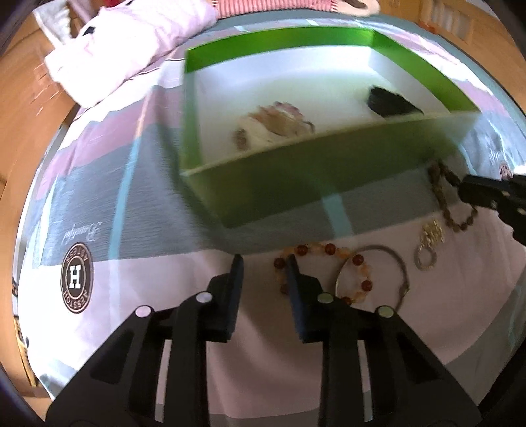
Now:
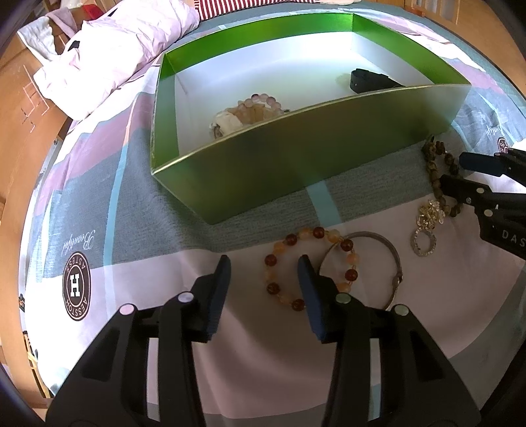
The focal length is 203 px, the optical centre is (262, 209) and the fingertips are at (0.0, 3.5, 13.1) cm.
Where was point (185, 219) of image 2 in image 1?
[202, 221]
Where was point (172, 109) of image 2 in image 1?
[193, 108]
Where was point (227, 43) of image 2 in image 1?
[248, 46]
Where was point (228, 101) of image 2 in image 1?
[248, 105]
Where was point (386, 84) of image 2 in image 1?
[402, 107]
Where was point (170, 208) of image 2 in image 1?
[186, 207]
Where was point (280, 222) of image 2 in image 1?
[295, 230]
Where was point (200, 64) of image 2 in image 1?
[220, 64]
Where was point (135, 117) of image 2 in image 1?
[150, 111]
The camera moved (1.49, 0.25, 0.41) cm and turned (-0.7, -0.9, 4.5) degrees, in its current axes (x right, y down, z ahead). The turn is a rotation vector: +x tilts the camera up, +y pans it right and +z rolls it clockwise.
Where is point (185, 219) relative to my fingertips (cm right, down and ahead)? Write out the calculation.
In image 1: (202, 221)
Lens distortion: too large to triangulate
Estimated depth ≈ 14.1 cm
Right of the camera ≈ -5.7 cm
Down from the camera ≈ 0.8 cm
From the fingertips = (right, down, depth) - fingertips = (-5.7, 0.8, 14.1) - (0.0, 3.5, 13.1) = (-5.7, -2.7, 1.0) cm
Between the fingers? no
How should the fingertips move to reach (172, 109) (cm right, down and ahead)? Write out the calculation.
In image 1: (193, 108)
Lens distortion: too large to triangulate
Estimated depth ≈ 14.4 cm
Right of the camera ≈ -7.6 cm
Down from the camera ≈ -8.4 cm
From the fingertips = (right, down, depth) - fingertips = (-7.6, -8.4, 14.4) - (0.0, 3.5, 13.1) = (-7.6, -11.9, 1.3) cm
Between the fingers? no
